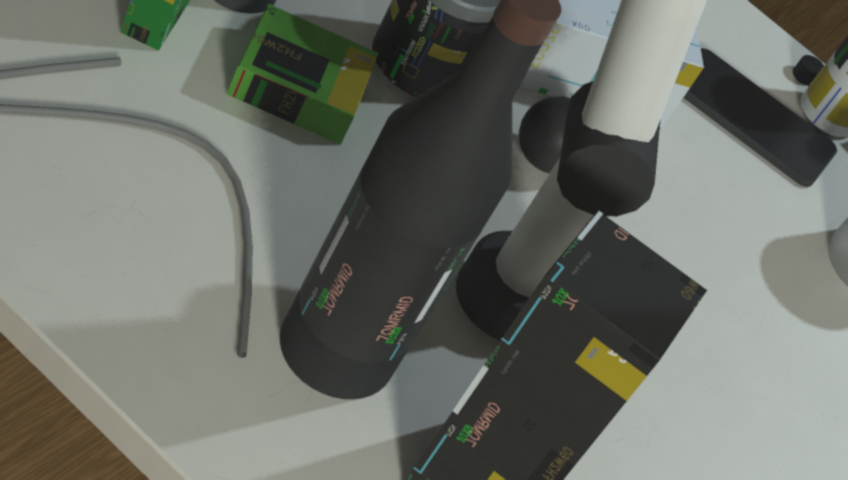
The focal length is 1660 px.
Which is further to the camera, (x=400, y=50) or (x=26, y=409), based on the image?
(x=26, y=409)

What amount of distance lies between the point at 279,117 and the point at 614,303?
0.376 m

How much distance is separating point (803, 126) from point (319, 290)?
55.0 centimetres

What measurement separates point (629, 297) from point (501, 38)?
149mm

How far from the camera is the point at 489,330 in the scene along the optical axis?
1081mm

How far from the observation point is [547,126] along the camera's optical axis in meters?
1.173

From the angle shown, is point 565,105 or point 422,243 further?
point 565,105

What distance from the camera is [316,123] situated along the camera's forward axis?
114.2 cm

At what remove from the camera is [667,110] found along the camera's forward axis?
50.47 inches

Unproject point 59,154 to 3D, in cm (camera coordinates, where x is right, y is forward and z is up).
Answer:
(-23.1, 105.1, 5.4)

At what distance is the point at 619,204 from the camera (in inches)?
39.05

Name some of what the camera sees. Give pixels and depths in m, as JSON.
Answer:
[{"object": "phone", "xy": [760, 121], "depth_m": 1.336}, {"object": "box", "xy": [303, 74], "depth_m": 1.139}]

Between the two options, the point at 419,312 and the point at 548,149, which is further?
the point at 548,149

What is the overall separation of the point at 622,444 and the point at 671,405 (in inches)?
2.27

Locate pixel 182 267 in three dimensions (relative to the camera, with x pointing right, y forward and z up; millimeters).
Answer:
(-150, 1030, -17)

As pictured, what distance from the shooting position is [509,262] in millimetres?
1067

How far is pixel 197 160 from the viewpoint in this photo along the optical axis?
109.2 cm

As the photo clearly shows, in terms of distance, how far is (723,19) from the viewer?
1425 millimetres
